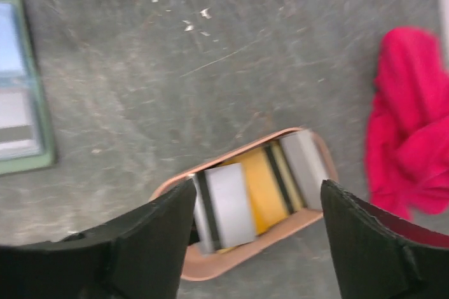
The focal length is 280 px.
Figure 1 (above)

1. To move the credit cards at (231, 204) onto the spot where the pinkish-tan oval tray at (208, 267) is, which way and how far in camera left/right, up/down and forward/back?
left 21 mm; down 60 mm; back 17 mm
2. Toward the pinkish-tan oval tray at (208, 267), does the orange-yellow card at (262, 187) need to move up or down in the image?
down
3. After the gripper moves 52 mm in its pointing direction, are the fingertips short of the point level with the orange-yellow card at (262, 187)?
yes
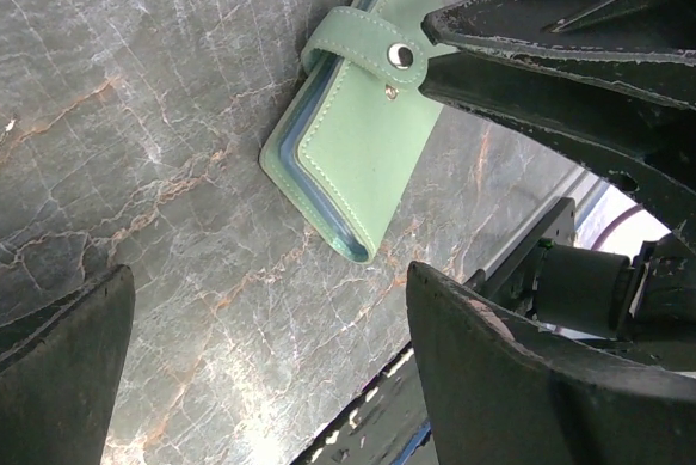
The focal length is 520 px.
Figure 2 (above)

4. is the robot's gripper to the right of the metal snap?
no
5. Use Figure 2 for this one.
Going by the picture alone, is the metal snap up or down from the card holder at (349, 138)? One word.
up
